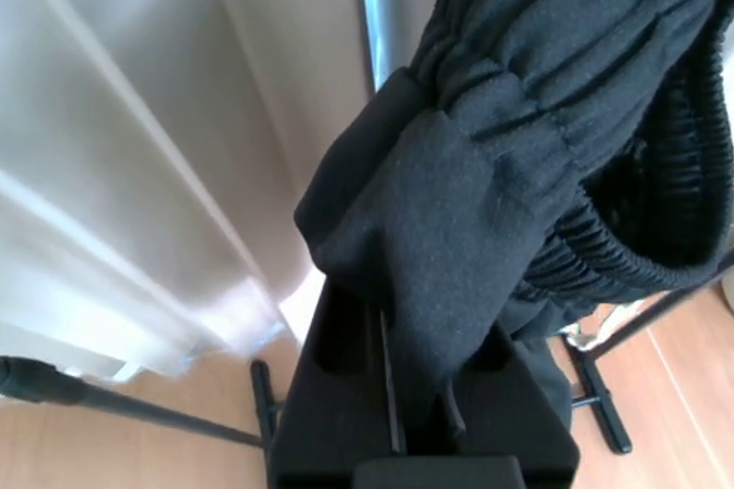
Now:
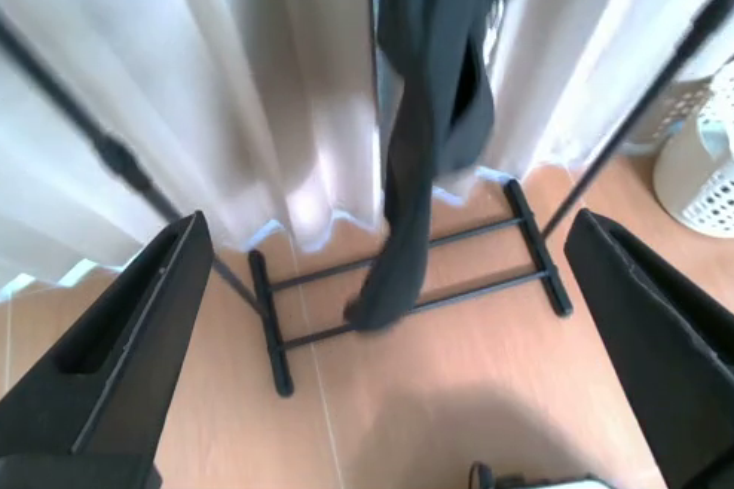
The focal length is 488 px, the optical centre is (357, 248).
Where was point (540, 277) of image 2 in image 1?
[589, 403]
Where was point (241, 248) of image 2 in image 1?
[242, 357]
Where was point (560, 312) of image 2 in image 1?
[616, 447]
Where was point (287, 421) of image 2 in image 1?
out of view
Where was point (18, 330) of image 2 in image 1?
out of view
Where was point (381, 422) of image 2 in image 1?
out of view
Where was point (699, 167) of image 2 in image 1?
out of view
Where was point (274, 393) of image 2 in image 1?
out of view
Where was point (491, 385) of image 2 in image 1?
out of view
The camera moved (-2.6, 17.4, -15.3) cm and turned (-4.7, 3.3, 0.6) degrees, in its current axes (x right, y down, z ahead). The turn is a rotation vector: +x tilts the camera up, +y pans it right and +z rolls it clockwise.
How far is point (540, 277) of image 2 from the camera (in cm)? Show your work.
In image 1: (589, 403)
Lens distortion: small
With the camera's turn undone = (589, 403) rotated by (4.7, -3.3, -0.6) degrees = (552, 355)
Shift in y = 355 - 277 = 78 px
Pixels from centre = 355 - 248 = 107 px
Depth = (focal length * move down - pixels from centre * move ahead) / shift = (488 * 17.4 - 107 * (-15.3)) / 78 = (8491.2 - (-1637.1)) / 78 = 10128.3 / 78 = 129.8 cm
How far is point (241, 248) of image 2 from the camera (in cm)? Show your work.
In image 1: (242, 357)
Lens distortion: small
With the camera's turn undone = (242, 357) rotated by (4.7, -3.3, -0.6) degrees = (215, 318)
Shift in y = 318 - 248 = 70 px
Pixels from centre = 318 - 248 = 70 px
Depth = (focal length * move down - pixels from centre * move ahead) / shift = (488 * 17.4 - 70 * (-15.3)) / 70 = (8491.2 - (-1071)) / 70 = 9562.2 / 70 = 136.6 cm
